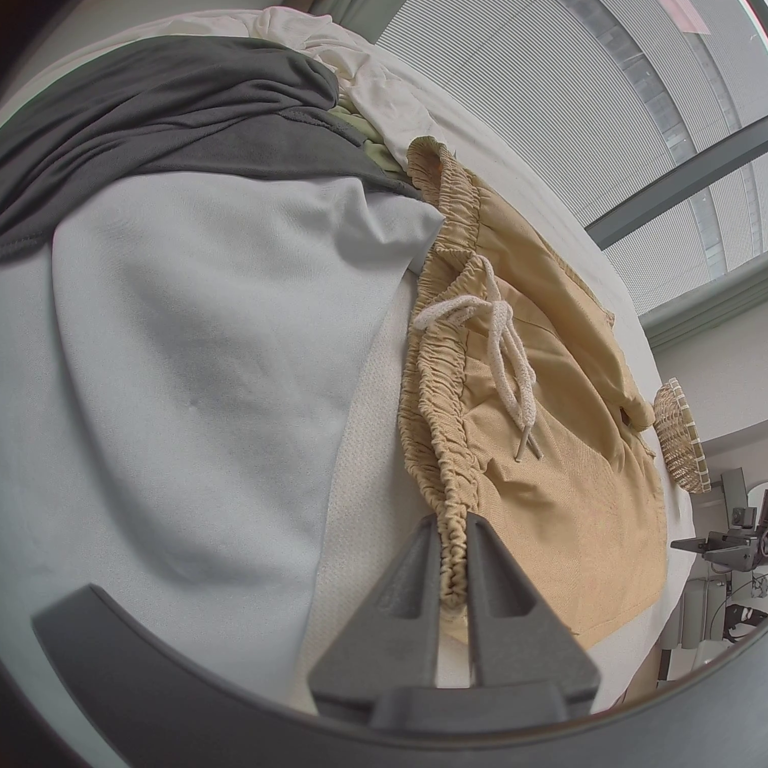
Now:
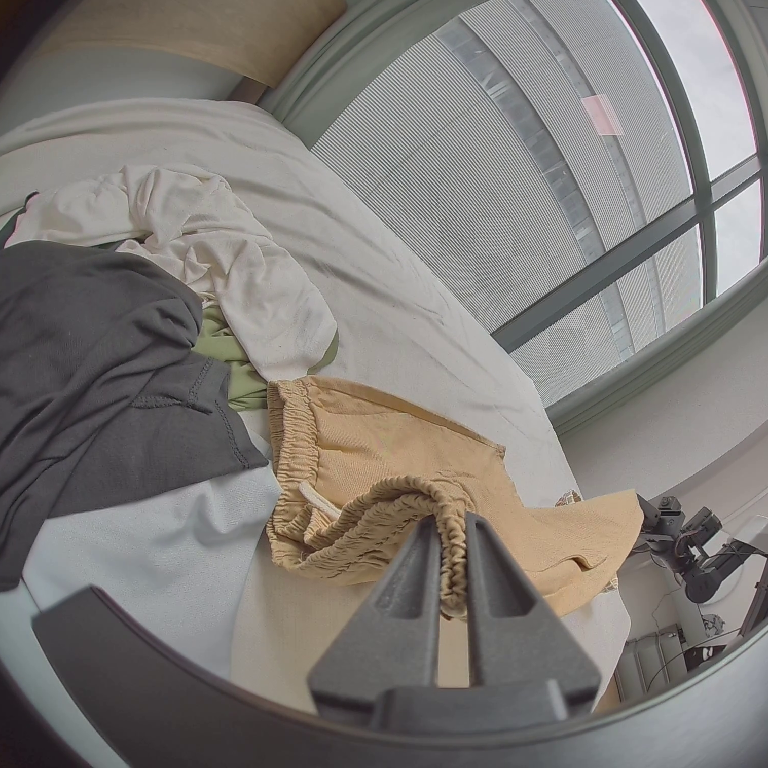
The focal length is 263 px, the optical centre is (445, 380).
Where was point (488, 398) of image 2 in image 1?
[592, 273]
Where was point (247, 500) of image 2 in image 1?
[402, 217]
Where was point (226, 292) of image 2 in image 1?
[355, 87]
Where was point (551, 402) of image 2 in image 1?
[642, 311]
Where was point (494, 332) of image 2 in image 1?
[584, 227]
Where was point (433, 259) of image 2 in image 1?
[518, 144]
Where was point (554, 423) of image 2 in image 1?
[646, 332]
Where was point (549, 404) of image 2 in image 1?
[640, 313]
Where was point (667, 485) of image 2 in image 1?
[745, 423]
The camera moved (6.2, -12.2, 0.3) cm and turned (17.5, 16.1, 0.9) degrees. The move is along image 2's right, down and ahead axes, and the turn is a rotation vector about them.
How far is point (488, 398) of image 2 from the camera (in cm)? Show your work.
In image 1: (592, 273)
Lens distortion: too large to triangulate
Depth by eye ≈ 70.0 cm
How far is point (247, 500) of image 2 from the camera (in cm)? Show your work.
In image 1: (402, 217)
Lens distortion: too large to triangulate
Depth by eye ≈ 13.1 cm
